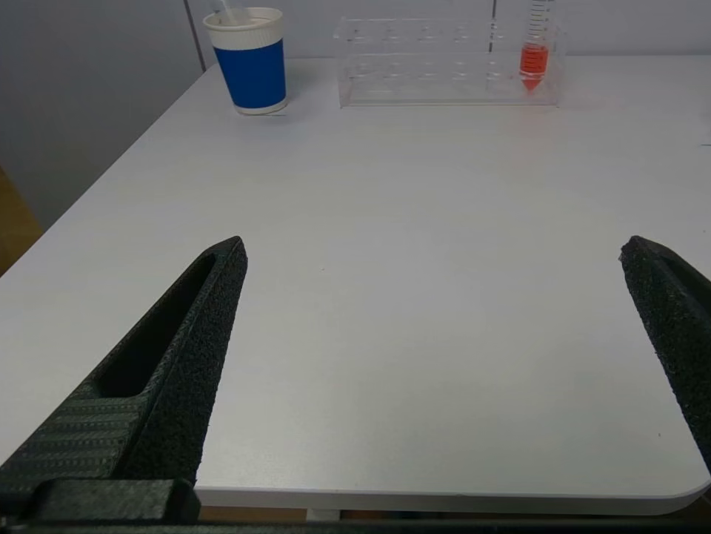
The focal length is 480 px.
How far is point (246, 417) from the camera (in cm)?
23.9
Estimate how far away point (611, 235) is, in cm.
34.0
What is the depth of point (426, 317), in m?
0.29
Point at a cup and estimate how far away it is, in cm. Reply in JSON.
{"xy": [245, 32], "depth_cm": 46.3}
